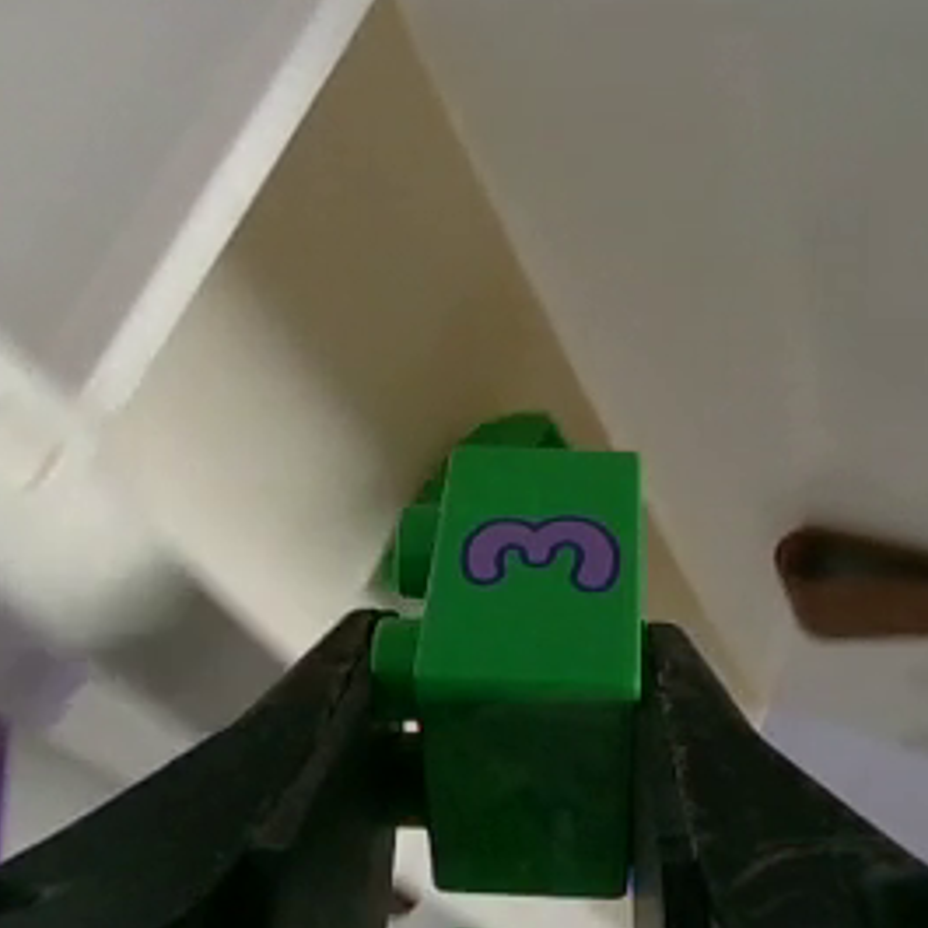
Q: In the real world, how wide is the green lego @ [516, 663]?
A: about 1.0 inches
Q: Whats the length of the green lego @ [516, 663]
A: about 1.8 inches
